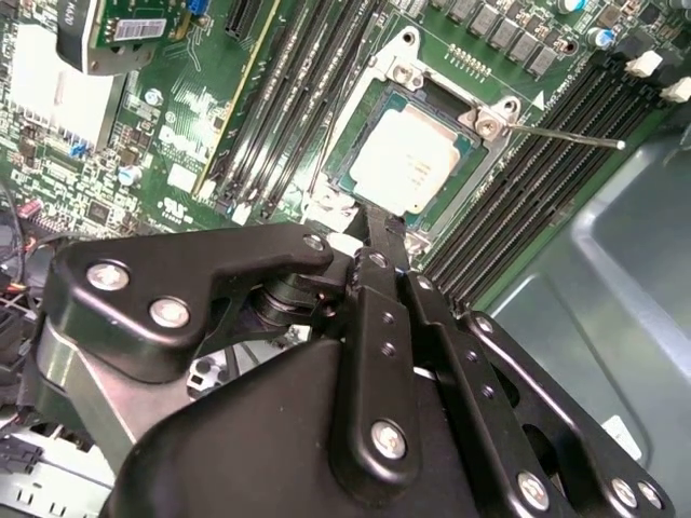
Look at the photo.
Comparing the spot at pixel (552, 423) and the spot at pixel (604, 295), the smaller distance from the camera belongs to the spot at pixel (552, 423).
From the spot at pixel (664, 113) to the spot at pixel (552, 423) it is 17 centimetres.
The distance from the spot at pixel (604, 295) to the spot at pixel (622, 53) is 10 centimetres.
Between the spot at pixel (410, 441) and the spot at pixel (622, 53), the one lying at greater depth is the spot at pixel (622, 53).
The spot at pixel (363, 179) sits 21 centimetres from the camera.
In this image, the depth of the spot at pixel (664, 113) is roughly 19 centimetres.
From the look of it, the spot at pixel (377, 246) is 14 centimetres from the camera.
